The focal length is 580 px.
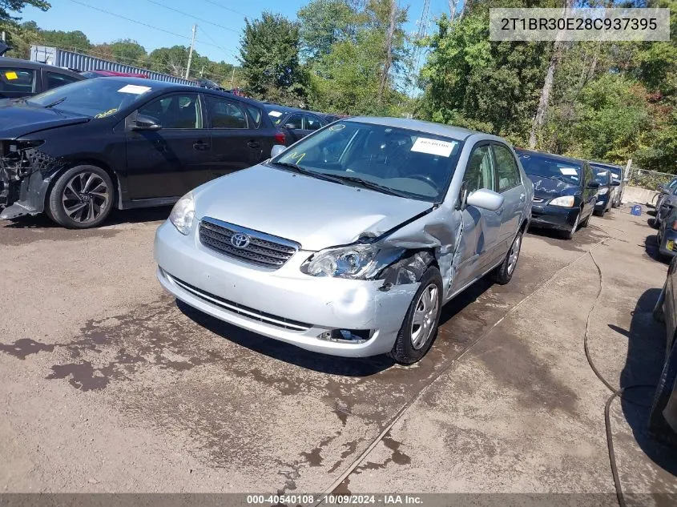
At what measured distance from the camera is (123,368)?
3562mm

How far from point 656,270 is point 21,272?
9.36m

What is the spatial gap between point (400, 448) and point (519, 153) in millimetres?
10865

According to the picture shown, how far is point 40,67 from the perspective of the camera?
349 inches

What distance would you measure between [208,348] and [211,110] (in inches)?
168

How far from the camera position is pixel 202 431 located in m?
3.08

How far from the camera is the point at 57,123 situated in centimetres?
586

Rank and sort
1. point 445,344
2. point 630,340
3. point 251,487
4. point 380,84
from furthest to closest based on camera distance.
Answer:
1. point 380,84
2. point 630,340
3. point 445,344
4. point 251,487

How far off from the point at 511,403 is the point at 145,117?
4.90m

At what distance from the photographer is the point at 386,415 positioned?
353 cm

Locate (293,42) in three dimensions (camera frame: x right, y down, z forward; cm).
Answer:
(-306, -1442, 3966)

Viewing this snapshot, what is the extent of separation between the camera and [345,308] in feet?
11.4

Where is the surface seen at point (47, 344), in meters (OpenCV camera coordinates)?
(-1.85, 0.58, 3.70)

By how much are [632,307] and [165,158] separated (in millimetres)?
5776

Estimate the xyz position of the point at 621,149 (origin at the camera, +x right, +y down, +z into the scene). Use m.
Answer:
(16.87, -6.21, 34.69)

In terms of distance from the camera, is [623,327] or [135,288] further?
[623,327]

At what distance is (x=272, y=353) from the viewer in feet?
13.4

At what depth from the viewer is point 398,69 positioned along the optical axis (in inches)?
1914

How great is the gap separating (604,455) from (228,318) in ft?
8.02

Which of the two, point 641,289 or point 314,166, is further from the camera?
point 641,289

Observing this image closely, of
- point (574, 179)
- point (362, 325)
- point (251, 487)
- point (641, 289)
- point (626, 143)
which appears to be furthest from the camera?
point (626, 143)

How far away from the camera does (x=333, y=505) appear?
2670 millimetres
